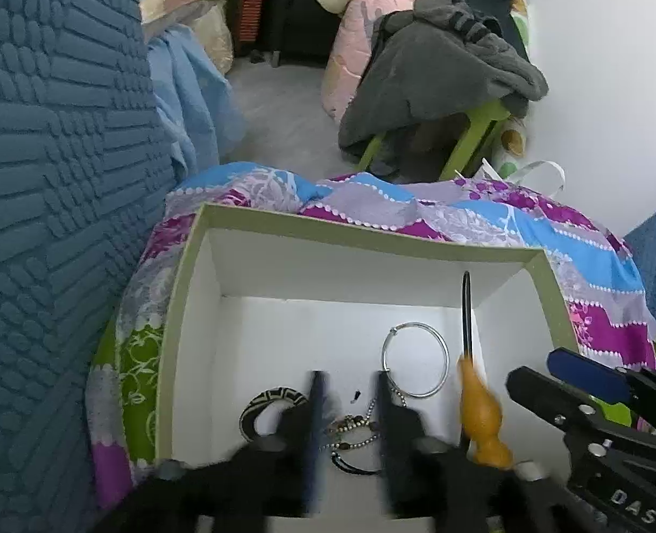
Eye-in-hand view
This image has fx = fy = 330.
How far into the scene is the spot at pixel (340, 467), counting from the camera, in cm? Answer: ~20.5 cm
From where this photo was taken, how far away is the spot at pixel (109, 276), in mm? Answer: ~168 mm
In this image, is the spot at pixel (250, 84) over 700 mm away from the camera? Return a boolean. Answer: true
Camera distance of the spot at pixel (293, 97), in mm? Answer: ~1186 mm
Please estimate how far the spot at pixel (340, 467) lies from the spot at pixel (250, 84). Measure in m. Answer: ~1.372 m
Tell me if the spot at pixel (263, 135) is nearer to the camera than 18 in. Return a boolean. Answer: false
